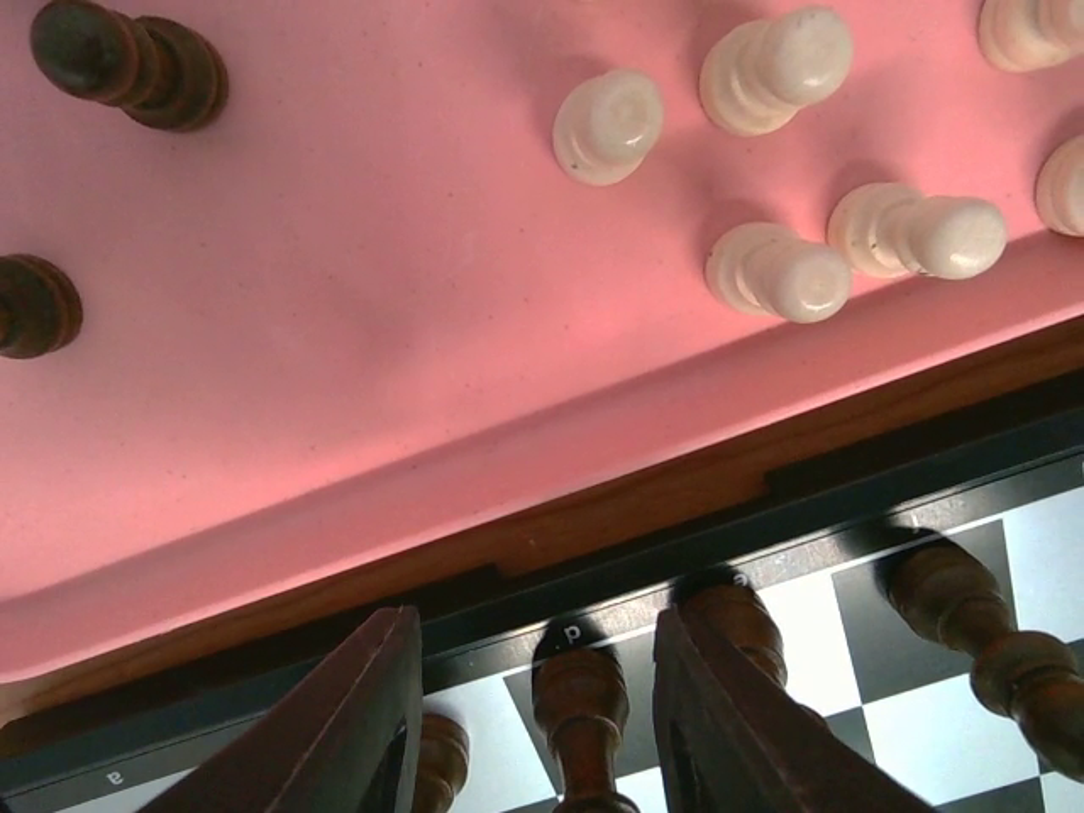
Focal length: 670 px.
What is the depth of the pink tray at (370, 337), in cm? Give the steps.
Actual size ≈ 15.8 cm
Edge pixels: (77, 341), (1001, 341)
Size in the image = 1001 − 77 = 924 px
Depth = focal length × actual size ÷ size in the image = 670 × 15.8 ÷ 924 = 11.5 cm
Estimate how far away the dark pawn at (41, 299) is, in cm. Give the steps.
Actual size ≈ 1.6 cm
Edge pixels: (41, 259), (41, 354)
Size in the image = 354 − 259 = 95 px
Depth = focal length × actual size ÷ size in the image = 670 × 1.6 ÷ 95 = 11.3 cm
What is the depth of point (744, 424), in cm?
11.0
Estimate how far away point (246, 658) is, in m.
0.132
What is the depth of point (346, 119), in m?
0.107
